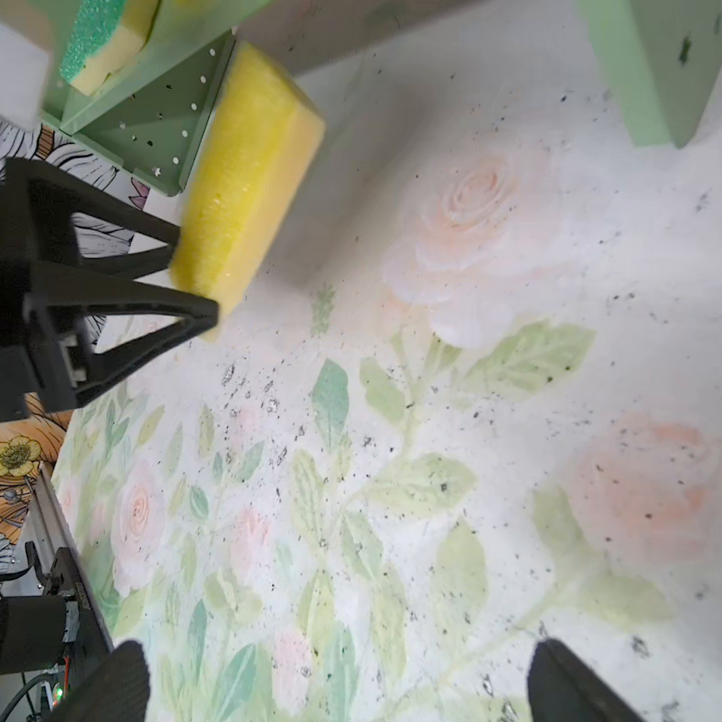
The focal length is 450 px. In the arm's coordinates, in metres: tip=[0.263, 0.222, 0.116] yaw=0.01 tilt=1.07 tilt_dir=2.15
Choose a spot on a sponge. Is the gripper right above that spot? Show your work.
Sponge: at (267, 127)
Going straight down, the gripper lands at: (538, 631)
Offset right in the image ≈ -0.043 m
Offset up in the image ≈ 0.185 m
Image right, in the arm's axes = (cos(yaw), sin(yaw)) = (cos(0.01), sin(0.01)) = (1.000, 0.010)
Image up, in the arm's axes = (-sin(yaw), cos(yaw)) = (-0.010, 1.000)
Move = offset right · image right + offset up · image up = -0.043 · (1.000, 0.010) + 0.185 · (-0.010, 1.000) = (-0.045, 0.185) m
New position = tip + move = (0.263, 0.222) + (-0.045, 0.185) = (0.218, 0.407) m
Length of the move = √((-0.045)² + 0.185²) = 0.190 m
Lined up (within 0.02 m)? 0.190 ≥ 0.02, so no
